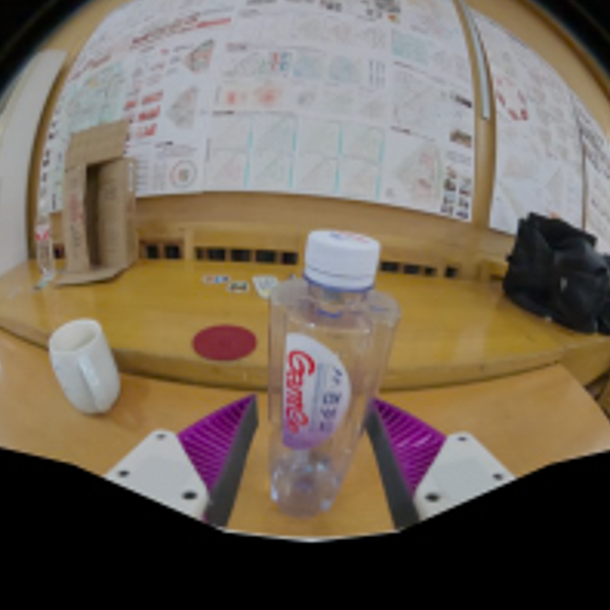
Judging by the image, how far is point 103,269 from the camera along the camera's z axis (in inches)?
22.47

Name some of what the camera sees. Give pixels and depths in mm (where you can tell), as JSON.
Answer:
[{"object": "wooden table", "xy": [553, 417]}, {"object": "black bag", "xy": [562, 272]}, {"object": "white cup", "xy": [84, 365]}, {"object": "clear plastic water bottle", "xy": [325, 371]}, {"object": "wooden box", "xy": [97, 207], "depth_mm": 525}, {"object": "small red round coaster", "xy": [226, 346], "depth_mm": 346}]

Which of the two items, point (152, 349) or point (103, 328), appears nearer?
point (152, 349)

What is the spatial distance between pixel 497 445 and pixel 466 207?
737 millimetres

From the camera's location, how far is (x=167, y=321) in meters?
0.39

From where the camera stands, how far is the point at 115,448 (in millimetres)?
208

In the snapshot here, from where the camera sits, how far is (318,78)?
1.821ft

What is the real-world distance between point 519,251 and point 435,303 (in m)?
0.33

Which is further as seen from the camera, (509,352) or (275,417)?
(509,352)

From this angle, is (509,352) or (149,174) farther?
(149,174)

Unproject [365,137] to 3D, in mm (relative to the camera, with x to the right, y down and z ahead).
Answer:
(165, -466, 631)

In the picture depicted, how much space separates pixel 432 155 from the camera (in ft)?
2.14

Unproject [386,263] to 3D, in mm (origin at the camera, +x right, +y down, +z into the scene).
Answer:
(249, -126, 791)

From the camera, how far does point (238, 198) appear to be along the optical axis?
27.52 inches

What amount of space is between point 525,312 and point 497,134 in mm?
629

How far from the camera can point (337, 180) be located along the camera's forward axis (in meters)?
0.68

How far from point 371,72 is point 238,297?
0.74 meters

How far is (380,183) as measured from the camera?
2.245 feet
